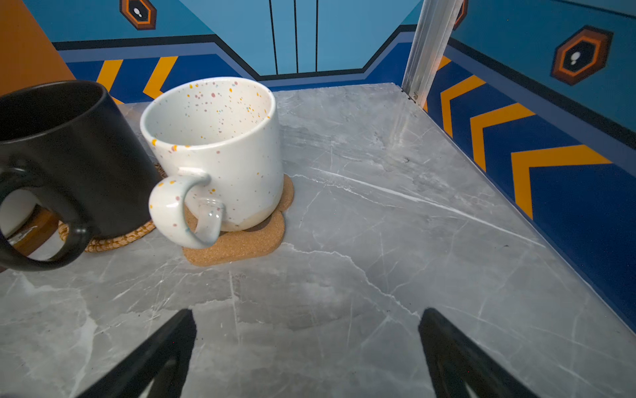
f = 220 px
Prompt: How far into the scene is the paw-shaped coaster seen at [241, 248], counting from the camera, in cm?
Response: 19.3 centimeters

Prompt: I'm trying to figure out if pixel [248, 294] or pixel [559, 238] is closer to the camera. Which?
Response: pixel [248, 294]

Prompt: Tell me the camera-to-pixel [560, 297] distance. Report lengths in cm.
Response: 17.3 centimeters

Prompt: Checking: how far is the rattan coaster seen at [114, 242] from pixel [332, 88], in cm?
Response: 37.1 centimeters

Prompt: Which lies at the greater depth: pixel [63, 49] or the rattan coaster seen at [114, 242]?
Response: pixel [63, 49]

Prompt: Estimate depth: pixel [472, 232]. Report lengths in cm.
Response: 21.1 centimeters

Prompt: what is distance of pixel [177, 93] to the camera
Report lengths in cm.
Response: 17.3 centimeters

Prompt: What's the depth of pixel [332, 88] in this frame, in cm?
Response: 40.7 centimeters

